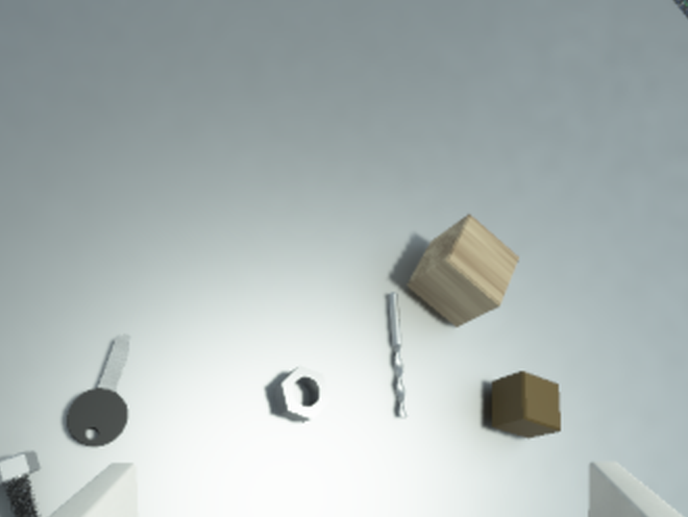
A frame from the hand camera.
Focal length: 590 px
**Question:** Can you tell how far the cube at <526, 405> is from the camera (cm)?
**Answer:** Around 27.5 centimetres.

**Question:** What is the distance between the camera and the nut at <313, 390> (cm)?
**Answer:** 24.8 centimetres from the camera.

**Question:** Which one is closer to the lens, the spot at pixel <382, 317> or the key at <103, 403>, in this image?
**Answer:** The key at <103, 403>, it seems.

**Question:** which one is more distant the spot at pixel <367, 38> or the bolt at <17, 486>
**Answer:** The spot at pixel <367, 38> is deeper.

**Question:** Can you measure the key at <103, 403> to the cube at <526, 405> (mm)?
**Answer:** My estimate is 184 millimetres.

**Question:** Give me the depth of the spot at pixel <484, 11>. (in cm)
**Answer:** 44.7 centimetres.

